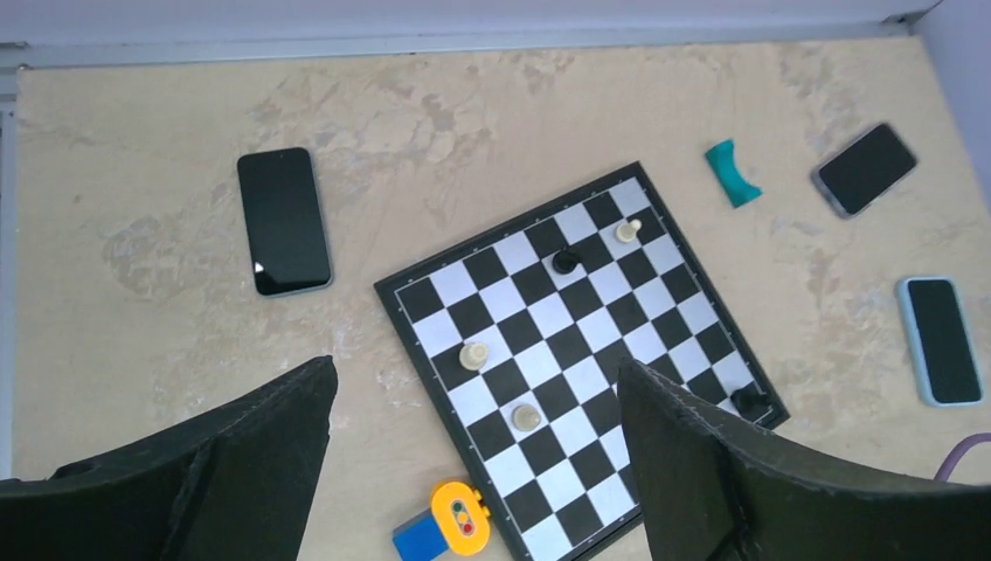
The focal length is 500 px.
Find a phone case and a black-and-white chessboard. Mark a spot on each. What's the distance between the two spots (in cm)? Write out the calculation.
Phone case: pixel (920, 368), depth ≈ 57.7 cm
Black-and-white chessboard: pixel (562, 324), depth ≈ 49.6 cm
Offset in the image plane ≈ 43.0 cm
Depth offset = 57.7 - 49.6 = 8.1 cm
Distance = √(offset in the image plane² + depth offset²) = √(43.0² + 8.1²) = 43.8 cm
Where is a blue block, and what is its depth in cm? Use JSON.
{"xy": [417, 538], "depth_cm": 42.1}
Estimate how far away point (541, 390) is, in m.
0.477
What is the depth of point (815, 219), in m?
0.605
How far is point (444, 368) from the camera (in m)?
0.466
